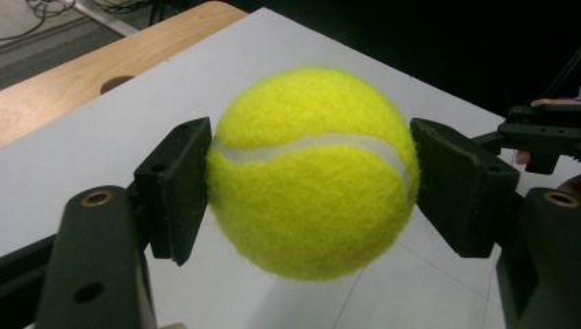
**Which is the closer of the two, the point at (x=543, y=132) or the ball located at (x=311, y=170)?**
the ball located at (x=311, y=170)

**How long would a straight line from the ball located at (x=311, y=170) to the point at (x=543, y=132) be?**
23.3 centimeters

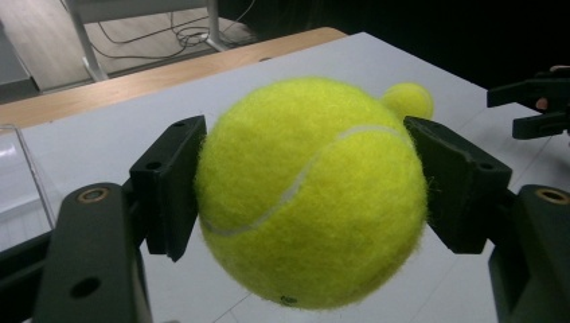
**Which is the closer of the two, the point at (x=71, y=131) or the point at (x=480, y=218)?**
the point at (x=480, y=218)

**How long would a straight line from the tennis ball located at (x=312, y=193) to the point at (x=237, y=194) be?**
2.1 centimeters

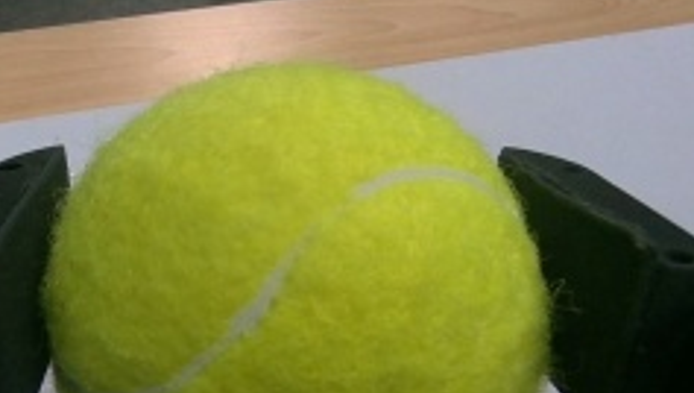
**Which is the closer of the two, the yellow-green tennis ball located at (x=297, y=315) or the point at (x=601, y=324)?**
the yellow-green tennis ball located at (x=297, y=315)

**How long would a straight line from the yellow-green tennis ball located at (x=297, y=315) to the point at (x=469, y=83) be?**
31.7 centimeters

